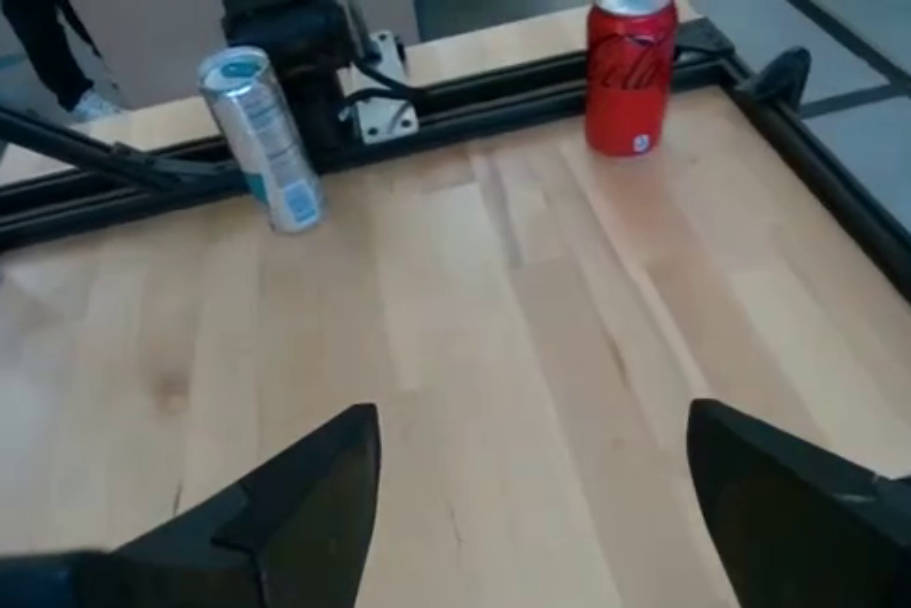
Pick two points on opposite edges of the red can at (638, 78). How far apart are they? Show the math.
Actual size ≈ 5.9 cm
Edge pixels: (588, 77), (669, 79)
Size in pixels = √((669 − 588)² + (79 − 77)²) = 81 px
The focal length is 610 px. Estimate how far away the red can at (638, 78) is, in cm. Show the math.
Depth = focal length × actual size / size in pixels = 610 × 5.9 / 81 = 44.4 cm
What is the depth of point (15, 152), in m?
0.626
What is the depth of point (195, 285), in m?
0.481
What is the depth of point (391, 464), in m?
0.365
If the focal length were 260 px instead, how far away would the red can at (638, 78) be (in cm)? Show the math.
Depth = focal length × actual size / size in pixels = 260 × 5.9 / 81 = 18.9 cm
